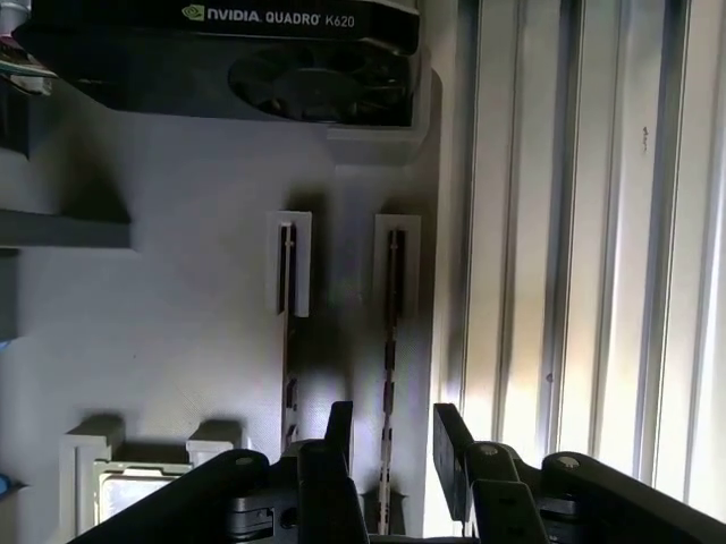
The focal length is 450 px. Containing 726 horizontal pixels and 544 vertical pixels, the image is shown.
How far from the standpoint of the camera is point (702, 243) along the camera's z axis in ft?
0.580

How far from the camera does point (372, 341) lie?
0.565 feet

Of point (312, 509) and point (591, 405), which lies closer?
point (312, 509)

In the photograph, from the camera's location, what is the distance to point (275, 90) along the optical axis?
12.0 cm

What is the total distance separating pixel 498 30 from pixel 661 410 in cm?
16.5

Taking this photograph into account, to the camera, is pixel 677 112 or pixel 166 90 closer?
pixel 166 90

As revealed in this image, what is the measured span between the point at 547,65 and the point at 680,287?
103 millimetres

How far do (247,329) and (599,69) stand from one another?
168 millimetres

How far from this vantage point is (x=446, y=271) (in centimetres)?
17.5

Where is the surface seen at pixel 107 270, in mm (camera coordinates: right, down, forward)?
(-98, -2, 170)

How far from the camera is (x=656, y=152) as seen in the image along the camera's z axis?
17.4cm

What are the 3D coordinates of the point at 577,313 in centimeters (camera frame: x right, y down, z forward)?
(8.5, 1.5, 17.8)

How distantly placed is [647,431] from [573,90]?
0.141 meters

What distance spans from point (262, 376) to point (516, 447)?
10.6 centimetres

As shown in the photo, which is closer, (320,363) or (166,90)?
(166,90)

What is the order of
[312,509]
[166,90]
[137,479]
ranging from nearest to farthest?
[312,509], [166,90], [137,479]

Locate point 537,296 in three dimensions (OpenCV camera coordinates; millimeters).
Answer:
(69, 8, 177)

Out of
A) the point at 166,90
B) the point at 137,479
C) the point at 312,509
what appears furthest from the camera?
the point at 137,479

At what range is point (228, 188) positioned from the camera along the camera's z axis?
6.60 inches

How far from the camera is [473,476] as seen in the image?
98mm

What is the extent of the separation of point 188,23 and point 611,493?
135mm

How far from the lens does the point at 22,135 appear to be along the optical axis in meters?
0.166

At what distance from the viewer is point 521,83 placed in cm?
17.1
